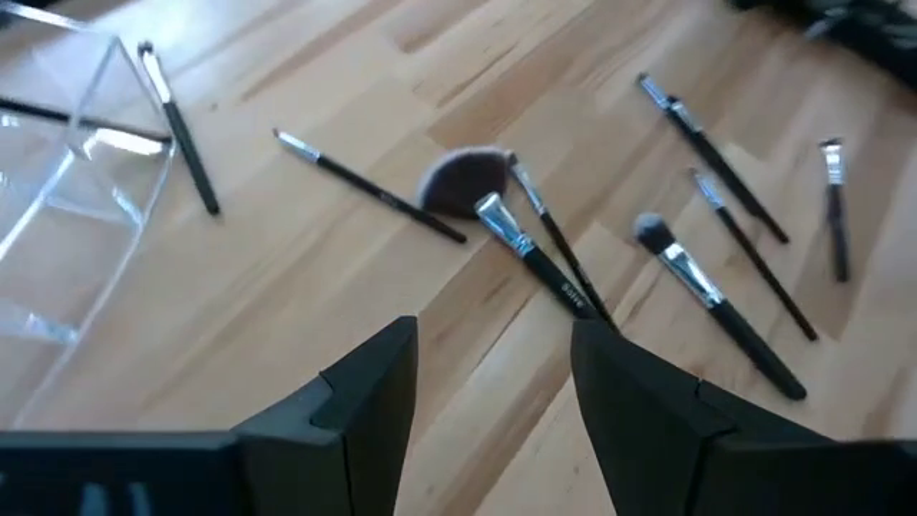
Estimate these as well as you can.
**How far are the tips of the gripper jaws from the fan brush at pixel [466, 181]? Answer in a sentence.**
The gap from the gripper tips to the fan brush at pixel [466, 181] is around 196 mm.

